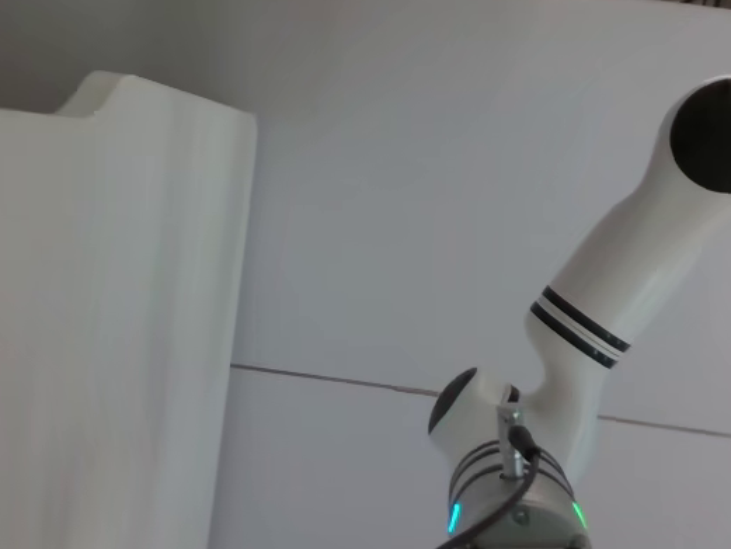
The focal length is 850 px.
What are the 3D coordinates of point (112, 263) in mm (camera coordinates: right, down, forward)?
(-120, -5, 405)

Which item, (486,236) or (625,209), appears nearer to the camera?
(625,209)

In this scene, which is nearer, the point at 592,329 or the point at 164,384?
the point at 592,329

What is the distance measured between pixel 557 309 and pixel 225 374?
1.228 ft

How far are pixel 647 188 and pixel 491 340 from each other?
367 millimetres

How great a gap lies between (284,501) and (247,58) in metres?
0.423

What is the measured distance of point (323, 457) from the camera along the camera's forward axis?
32.55 inches

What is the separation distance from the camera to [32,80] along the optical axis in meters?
0.767

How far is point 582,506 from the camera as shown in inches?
32.55

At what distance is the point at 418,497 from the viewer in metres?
0.830

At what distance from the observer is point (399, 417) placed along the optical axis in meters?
0.819

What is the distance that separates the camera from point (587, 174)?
782 millimetres

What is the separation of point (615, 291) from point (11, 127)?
0.315m

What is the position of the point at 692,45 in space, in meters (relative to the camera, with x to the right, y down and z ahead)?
(0.290, -0.203, 0.764)

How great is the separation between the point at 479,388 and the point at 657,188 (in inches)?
6.00

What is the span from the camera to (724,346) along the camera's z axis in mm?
803

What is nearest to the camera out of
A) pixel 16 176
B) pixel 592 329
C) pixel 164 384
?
pixel 16 176

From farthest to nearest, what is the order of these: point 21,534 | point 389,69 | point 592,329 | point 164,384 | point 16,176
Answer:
point 389,69, point 164,384, point 592,329, point 21,534, point 16,176

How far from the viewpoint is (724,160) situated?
0.434 m

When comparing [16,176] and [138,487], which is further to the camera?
[138,487]

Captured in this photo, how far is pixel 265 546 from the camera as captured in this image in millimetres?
841

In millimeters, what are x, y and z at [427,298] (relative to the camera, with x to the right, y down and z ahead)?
(58, 23, 801)

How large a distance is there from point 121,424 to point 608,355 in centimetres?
26.8
